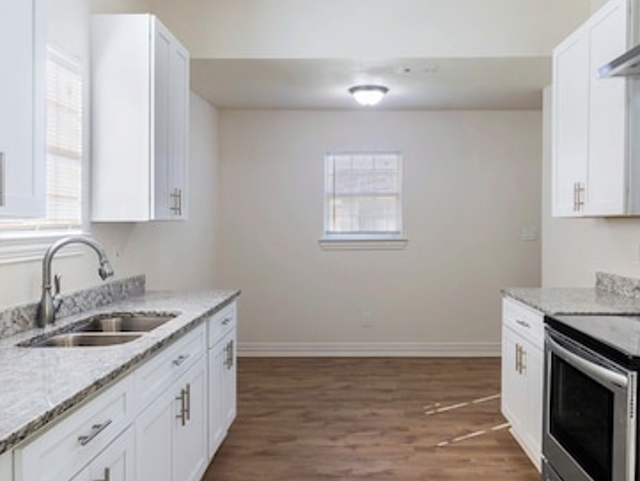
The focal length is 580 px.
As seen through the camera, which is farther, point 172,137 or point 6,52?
point 172,137

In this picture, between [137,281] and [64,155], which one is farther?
[137,281]

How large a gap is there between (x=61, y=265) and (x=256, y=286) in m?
3.17

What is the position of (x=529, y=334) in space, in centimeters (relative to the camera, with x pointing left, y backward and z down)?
(-111, -296, 50)

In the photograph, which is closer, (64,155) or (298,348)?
(64,155)

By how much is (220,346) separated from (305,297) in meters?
2.64

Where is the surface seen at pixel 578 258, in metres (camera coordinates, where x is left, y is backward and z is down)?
(-1.84, -3.94, 0.13)

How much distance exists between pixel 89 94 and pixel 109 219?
2.06 ft

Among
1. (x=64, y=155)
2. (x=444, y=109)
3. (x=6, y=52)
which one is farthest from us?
(x=444, y=109)

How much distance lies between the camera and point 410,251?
5.73m

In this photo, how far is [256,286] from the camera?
5.83 meters

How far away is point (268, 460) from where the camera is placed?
127 inches

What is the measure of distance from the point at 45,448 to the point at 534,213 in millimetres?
5127

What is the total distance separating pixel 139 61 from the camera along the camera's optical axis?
9.95 ft

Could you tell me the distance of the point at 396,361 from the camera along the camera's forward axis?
18.1ft

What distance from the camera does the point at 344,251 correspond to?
18.9 ft

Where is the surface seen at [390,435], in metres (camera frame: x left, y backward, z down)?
(-0.45, -3.57, 1.22)

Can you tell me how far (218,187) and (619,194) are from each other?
4022 mm

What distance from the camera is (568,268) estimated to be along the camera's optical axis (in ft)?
13.6

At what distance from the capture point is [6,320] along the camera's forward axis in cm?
227

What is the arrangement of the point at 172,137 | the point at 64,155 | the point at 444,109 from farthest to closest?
the point at 444,109 → the point at 172,137 → the point at 64,155

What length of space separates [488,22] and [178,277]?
290cm

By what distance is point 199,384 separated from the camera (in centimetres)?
276
